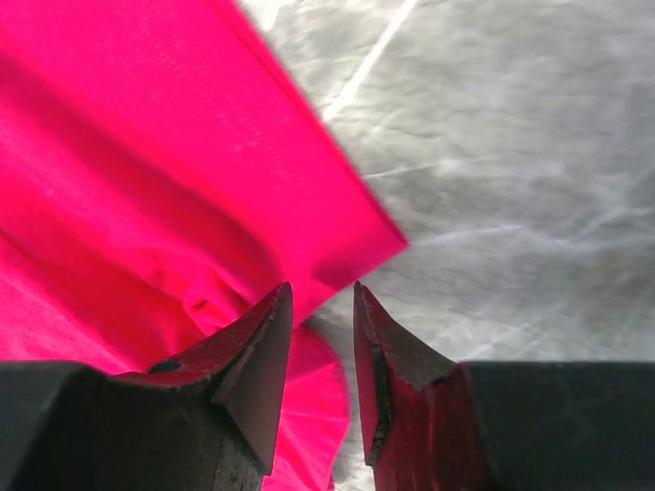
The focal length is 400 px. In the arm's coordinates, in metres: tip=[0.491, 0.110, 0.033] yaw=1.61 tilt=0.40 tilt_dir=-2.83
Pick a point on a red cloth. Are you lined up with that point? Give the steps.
Red cloth: pixel (174, 181)
Going straight down, the gripper lands at: (327, 271)
Offset right in the image ~ -0.056 m
Offset up in the image ~ 0.037 m
Image right, in the arm's axes = (cos(yaw), sin(yaw)) = (cos(1.61), sin(1.61)) = (-0.039, 0.999)
Image up, in the arm's axes = (-sin(yaw), cos(yaw)) = (-0.999, -0.039)
Move = offset right * image right + offset up * image up = -0.056 * (-0.039, 0.999) + 0.037 * (-0.999, -0.039) = (-0.035, -0.057) m
Target = tip + move = (0.491, 0.110) + (-0.035, -0.057) = (0.456, 0.053) m
Distance to move = sqrt((-0.035)**2 + (-0.057)**2) = 0.067 m
Lined up (within 0.02 m)? 0.067 >= 0.02, so no
